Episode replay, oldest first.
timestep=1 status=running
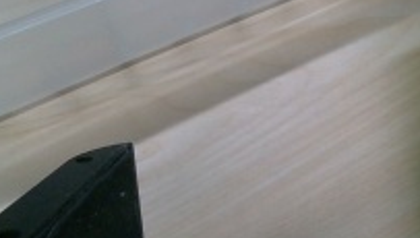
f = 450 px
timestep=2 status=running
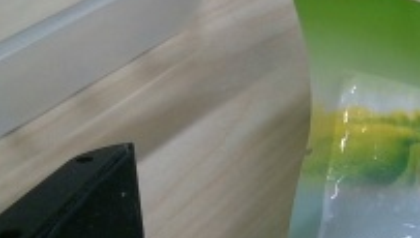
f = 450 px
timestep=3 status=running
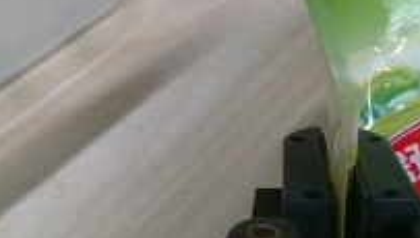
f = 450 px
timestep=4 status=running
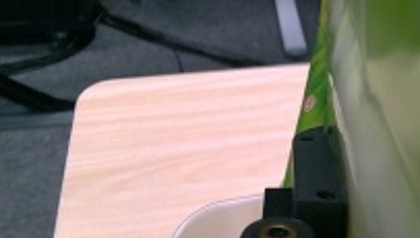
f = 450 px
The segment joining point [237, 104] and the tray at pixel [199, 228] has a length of 184 mm.
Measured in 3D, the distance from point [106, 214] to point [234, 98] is 133 mm.
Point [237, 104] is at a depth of 360 mm.
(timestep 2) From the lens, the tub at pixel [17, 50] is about 115 mm away.
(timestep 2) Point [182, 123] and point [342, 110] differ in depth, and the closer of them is point [342, 110].
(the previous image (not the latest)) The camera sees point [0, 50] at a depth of 140 mm.
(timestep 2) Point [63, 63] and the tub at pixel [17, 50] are 21 mm apart.
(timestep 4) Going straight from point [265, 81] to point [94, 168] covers 150 mm.
